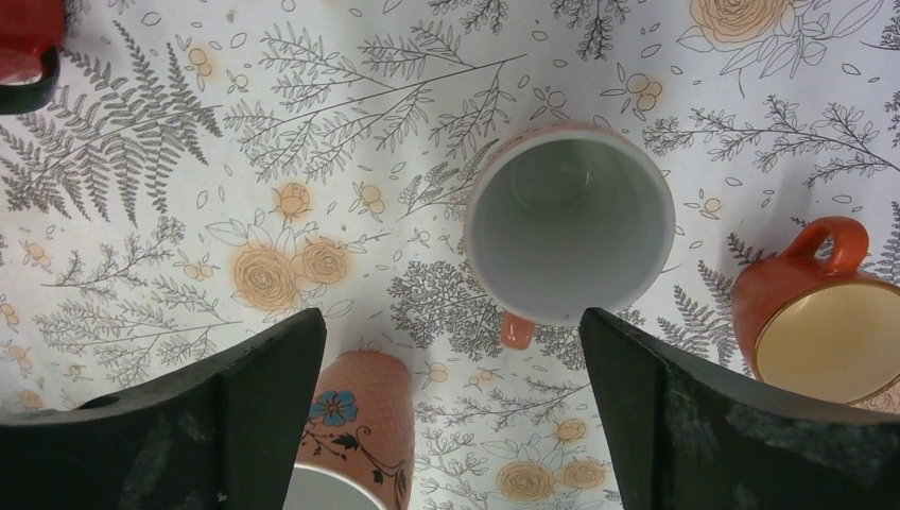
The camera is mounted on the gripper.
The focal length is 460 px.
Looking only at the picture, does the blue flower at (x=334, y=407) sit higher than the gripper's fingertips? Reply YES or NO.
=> NO
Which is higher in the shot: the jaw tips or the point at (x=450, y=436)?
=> the jaw tips
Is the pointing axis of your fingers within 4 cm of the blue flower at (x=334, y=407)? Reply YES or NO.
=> NO
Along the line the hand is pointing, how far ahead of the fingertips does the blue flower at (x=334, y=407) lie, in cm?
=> 0.5 cm
